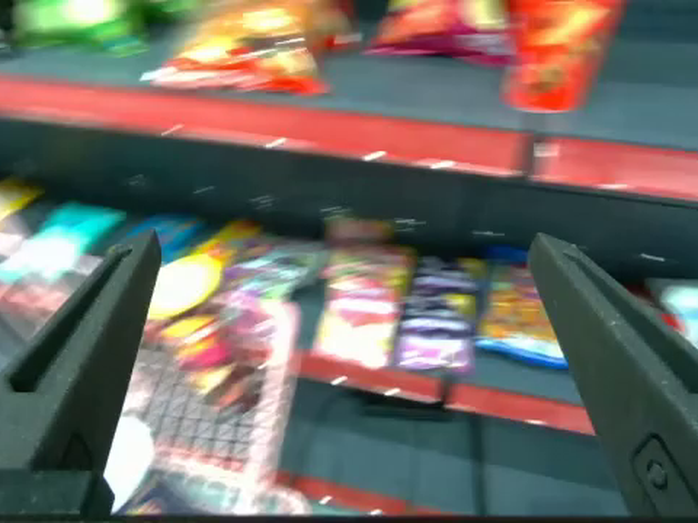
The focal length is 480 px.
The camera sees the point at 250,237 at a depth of 938 mm.
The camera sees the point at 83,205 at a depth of 978 mm.
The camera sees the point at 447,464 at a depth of 1036 mm.
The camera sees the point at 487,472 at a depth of 1032 mm.
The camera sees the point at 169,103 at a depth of 486 mm.
